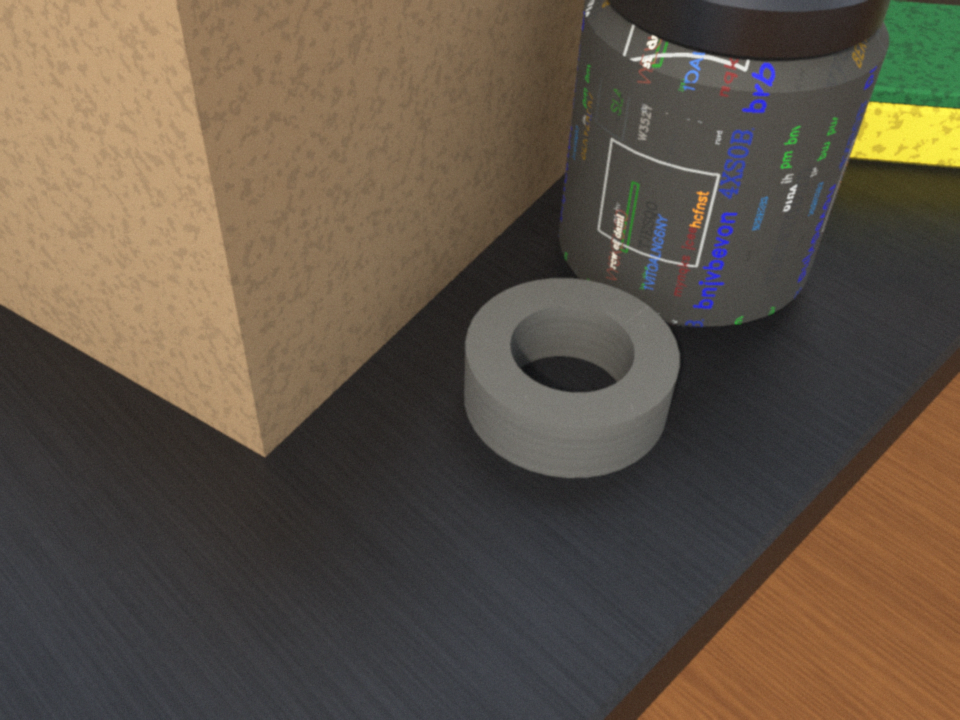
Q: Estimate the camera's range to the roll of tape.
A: 23.2 centimetres
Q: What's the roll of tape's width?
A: 5.2 centimetres
